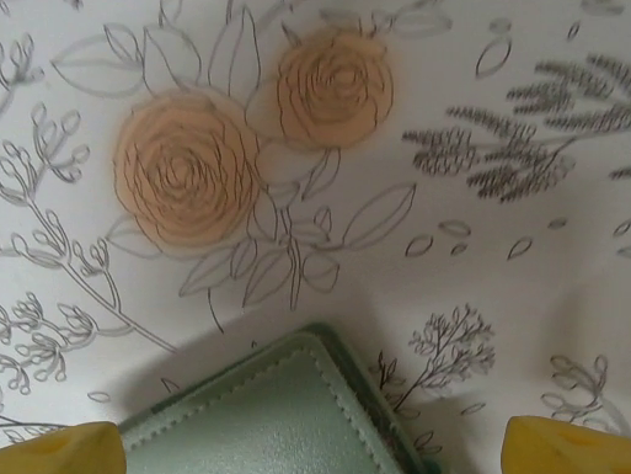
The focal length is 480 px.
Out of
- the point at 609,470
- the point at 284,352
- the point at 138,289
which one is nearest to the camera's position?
the point at 609,470

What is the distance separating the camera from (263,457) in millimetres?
105

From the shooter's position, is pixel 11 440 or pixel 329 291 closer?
pixel 329 291

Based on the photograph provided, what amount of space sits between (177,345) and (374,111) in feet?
0.251

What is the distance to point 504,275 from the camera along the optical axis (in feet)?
0.345

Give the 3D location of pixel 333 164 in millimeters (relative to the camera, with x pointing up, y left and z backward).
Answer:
(16, -4, -110)

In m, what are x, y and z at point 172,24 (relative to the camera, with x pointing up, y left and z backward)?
(0.050, 0.034, -0.115)

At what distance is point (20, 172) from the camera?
0.421 ft

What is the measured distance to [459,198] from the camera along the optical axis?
0.106 metres

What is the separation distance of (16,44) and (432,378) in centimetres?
13.4

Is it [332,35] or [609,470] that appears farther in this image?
[332,35]

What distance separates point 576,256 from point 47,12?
13.8cm

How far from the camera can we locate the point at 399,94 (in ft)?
0.347

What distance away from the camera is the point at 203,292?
12.1cm

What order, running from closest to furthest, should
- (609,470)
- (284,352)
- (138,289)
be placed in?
(609,470)
(284,352)
(138,289)

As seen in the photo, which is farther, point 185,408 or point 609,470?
point 185,408

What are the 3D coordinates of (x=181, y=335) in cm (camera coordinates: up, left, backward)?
(-2.6, 3.5, -12.4)

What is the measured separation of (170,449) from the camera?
0.109 meters

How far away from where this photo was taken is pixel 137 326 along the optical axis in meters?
0.126

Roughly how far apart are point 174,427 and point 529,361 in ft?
0.269

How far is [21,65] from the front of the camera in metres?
0.124

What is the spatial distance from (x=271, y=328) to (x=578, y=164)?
0.077 m

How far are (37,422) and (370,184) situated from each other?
11.9cm
